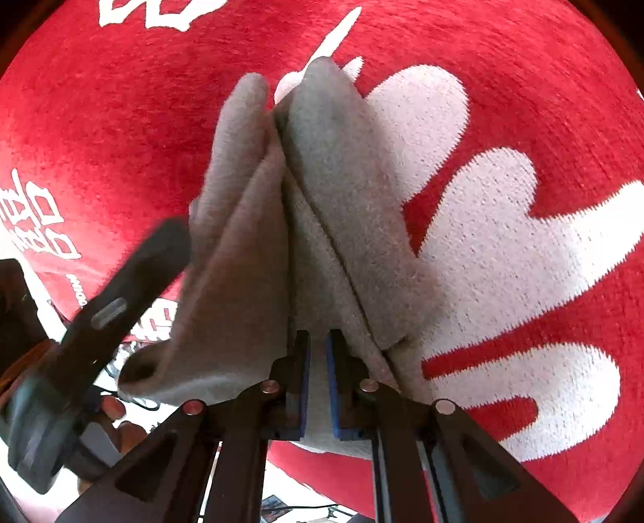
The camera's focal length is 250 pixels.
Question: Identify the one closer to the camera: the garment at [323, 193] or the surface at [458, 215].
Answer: The garment at [323, 193] and the surface at [458, 215] differ in depth, and the closer of them is the surface at [458, 215].

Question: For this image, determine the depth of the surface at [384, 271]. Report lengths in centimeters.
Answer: Looking through the camera, the surface at [384, 271] is about 10.8 centimeters away.

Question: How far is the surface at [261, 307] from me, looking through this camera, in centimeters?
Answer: The range from the camera to the surface at [261, 307] is 12.1 centimeters.

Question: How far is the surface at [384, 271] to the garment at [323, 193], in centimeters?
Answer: As the crow flies, the surface at [384, 271] to the garment at [323, 193] is 5.0 centimeters.

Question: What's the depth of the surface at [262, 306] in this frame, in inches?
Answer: Looking through the camera, the surface at [262, 306] is about 4.8 inches away.

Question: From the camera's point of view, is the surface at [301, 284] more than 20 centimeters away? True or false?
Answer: False

